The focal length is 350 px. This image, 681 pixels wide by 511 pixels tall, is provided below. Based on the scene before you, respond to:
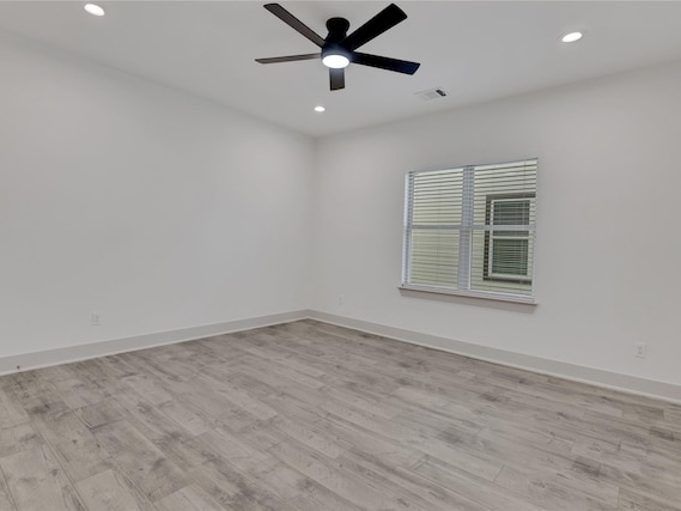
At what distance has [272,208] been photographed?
16.7 ft

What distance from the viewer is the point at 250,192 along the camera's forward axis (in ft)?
15.8

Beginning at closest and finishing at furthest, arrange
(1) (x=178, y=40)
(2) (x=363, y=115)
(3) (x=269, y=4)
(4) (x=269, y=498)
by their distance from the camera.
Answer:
(4) (x=269, y=498), (3) (x=269, y=4), (1) (x=178, y=40), (2) (x=363, y=115)

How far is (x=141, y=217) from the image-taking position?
3.79 metres

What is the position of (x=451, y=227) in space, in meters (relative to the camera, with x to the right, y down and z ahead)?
(1.35, -0.33, 4.27)

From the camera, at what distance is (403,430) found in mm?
2355

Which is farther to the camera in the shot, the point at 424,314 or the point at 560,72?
the point at 424,314

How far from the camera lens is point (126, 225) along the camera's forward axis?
3.68 meters

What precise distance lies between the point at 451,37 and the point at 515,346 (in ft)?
9.86

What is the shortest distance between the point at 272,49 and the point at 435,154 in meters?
2.28

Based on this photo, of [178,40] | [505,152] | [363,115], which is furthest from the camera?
[363,115]

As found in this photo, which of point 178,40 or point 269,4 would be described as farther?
point 178,40

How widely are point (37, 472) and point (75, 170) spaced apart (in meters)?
2.66

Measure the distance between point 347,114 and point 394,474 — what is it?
3980 mm

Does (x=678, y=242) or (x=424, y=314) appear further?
(x=424, y=314)

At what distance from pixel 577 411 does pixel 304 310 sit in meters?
3.77

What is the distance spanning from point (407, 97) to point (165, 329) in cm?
381

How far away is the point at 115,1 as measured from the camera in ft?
8.06

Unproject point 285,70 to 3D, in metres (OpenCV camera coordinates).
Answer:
(-0.53, -1.78, 3.35)

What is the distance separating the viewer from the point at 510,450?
2.17m

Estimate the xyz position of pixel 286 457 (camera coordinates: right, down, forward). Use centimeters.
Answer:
(-31, 116, 200)

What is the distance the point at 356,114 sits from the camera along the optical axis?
448 cm

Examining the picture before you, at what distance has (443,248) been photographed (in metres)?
4.39
